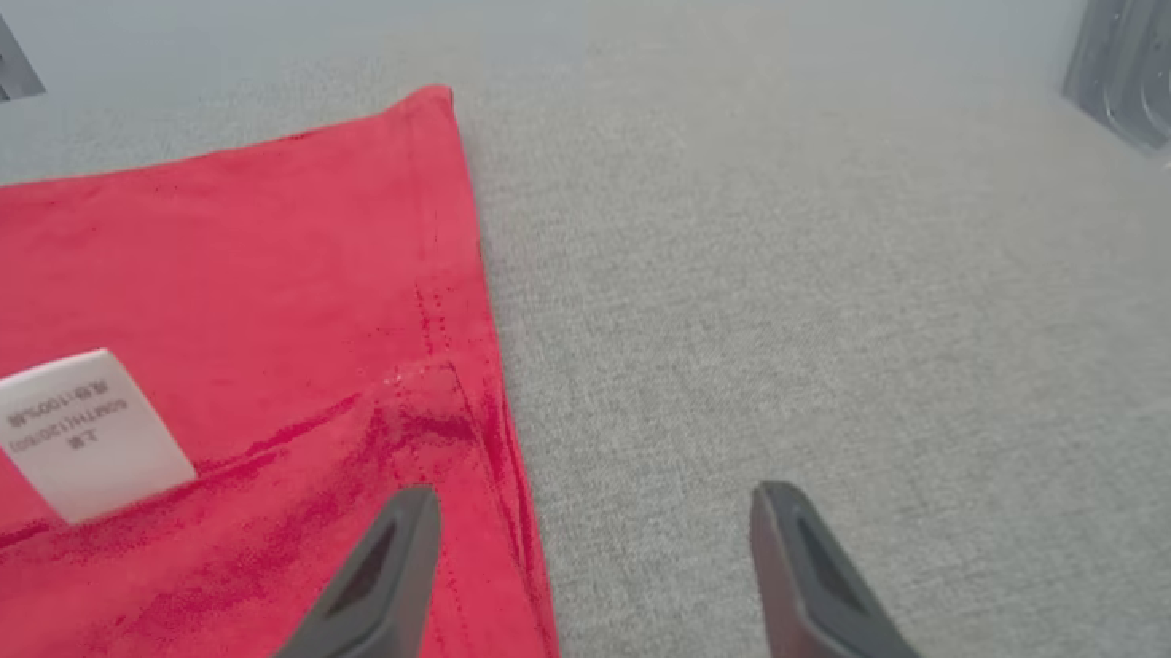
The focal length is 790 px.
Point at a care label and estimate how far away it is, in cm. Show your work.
Pixel: (78, 434)
Opposite edges: (23, 475), (143, 393)
Size in pixels = sqrt((143 - 23)**2 + (475 - 393)**2) = 145 px
Real size ~ 2.6 cm
Distance = focal length * real size / size in pixels = 790 * 2.6 / 145 = 14.2 cm
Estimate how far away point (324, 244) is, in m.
0.22
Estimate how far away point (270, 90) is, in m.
0.32
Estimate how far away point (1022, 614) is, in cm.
14.1
